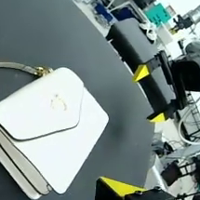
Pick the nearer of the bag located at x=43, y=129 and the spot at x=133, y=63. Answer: The bag located at x=43, y=129.
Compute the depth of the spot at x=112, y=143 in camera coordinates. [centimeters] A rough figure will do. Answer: It's roughly 46 cm from the lens.
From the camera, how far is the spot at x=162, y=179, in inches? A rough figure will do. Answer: About 74 in.
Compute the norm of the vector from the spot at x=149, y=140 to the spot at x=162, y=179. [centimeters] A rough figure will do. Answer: ~148 cm
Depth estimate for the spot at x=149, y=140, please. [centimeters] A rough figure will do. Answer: I'd say 67 cm.
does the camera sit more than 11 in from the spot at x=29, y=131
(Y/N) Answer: N
